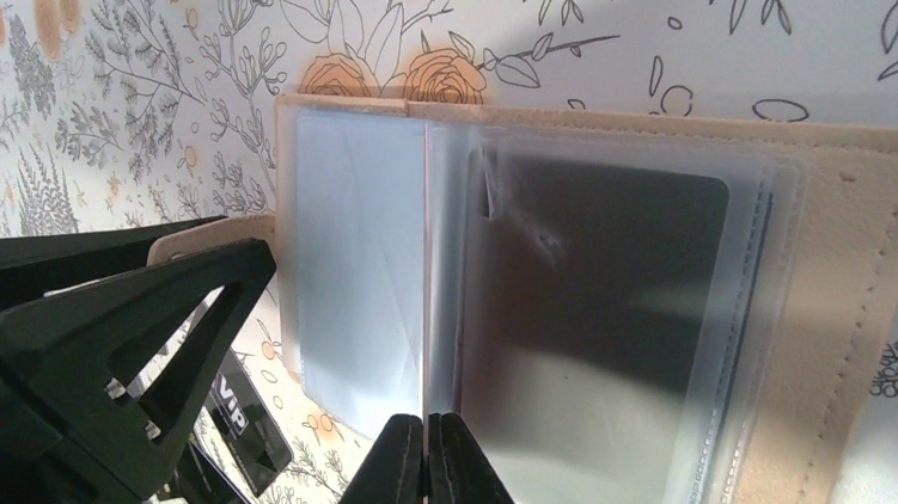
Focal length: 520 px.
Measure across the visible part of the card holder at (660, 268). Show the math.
Physical size ~ 15.7 cm
Edges: (282, 308), (883, 341)
Size in the image = sqrt((883 - 282)**2 + (341 - 308)**2) = 602 px
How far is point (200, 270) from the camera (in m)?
0.151
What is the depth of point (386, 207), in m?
0.137
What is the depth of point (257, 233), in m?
0.182
